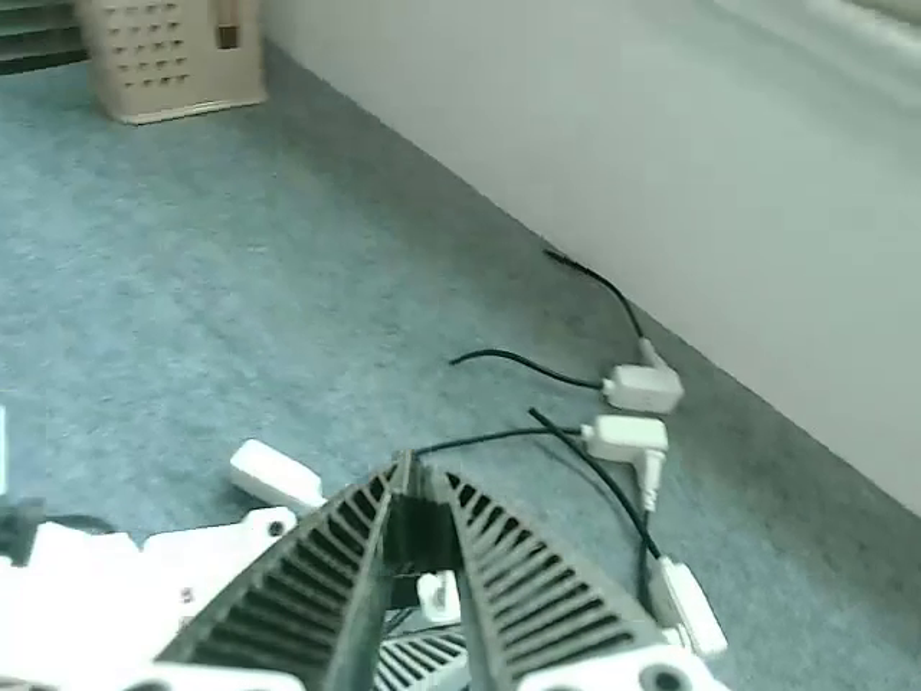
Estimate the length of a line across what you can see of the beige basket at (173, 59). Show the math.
Physical size ≈ 13.8 cm
Opposite edges: (93, 63), (262, 50)
Size in pixels = √((262 − 93)² + (63 − 50)²) = 169 px
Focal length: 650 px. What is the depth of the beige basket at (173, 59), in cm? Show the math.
Depth = focal length × physical size ÷ size in pixels = 650 × 13.8 ÷ 169 = 53.1 cm
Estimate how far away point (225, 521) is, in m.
0.361
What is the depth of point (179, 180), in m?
0.530
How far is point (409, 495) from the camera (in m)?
0.107
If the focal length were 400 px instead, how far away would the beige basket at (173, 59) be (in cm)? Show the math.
Depth = focal length × physical size ÷ size in pixels = 400 × 13.8 ÷ 169 = 32.7 cm
